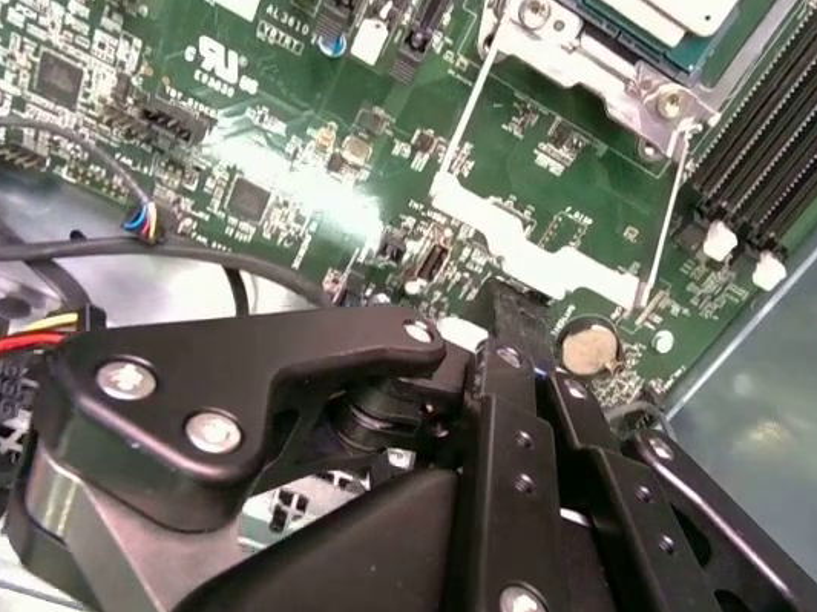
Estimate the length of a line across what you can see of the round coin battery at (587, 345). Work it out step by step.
True size ≈ 2.3 cm
Edges: (578, 316), (597, 375)
Apparent size = √((597 - 578)² + (375 - 316)²) = 62 px
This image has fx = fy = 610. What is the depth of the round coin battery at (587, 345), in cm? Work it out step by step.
Depth = focal length · true size / apparent size = 610 · 2.3 / 62 = 22.6 cm
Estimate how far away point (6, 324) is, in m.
0.158
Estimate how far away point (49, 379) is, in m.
0.067
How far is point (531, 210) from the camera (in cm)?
19.2
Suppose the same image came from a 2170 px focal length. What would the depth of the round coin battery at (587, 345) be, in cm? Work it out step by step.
Depth = focal length · true size / apparent size = 2170 · 2.3 / 62 = 80.5 cm
